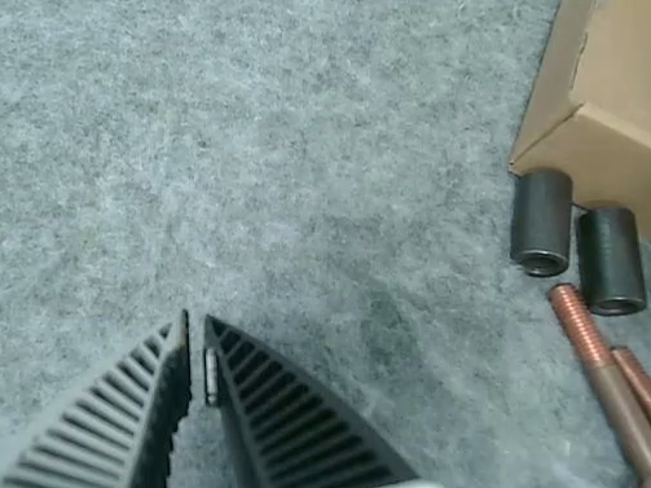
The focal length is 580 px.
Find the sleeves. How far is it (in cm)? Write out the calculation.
Location: (544, 223)
Opposite edges: (539, 276), (543, 169)
Span in the image = √((543 - 539)² + (276 - 169)²) = 107 px
True span ≈ 3.8 cm
Distance from the camera = focal length × true span / span in the image = 580 × 3.8 / 107 = 20.6 cm
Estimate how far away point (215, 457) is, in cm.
16.3
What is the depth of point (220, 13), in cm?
23.0
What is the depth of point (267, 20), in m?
0.232
